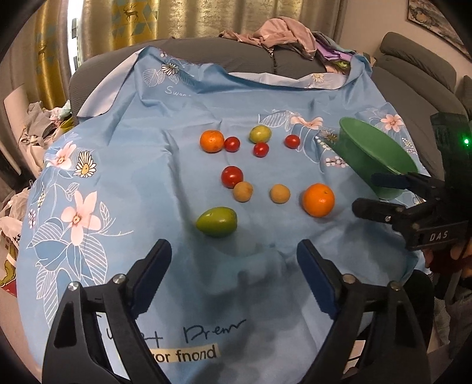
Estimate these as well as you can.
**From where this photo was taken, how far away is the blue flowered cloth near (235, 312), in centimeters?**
12.5 centimeters

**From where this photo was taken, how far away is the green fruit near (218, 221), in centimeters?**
18.5 centimeters

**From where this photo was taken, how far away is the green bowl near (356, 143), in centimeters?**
23.5 centimeters

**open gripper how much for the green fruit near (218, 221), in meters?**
0.044 meters

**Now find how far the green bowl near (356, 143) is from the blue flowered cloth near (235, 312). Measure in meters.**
0.284 meters

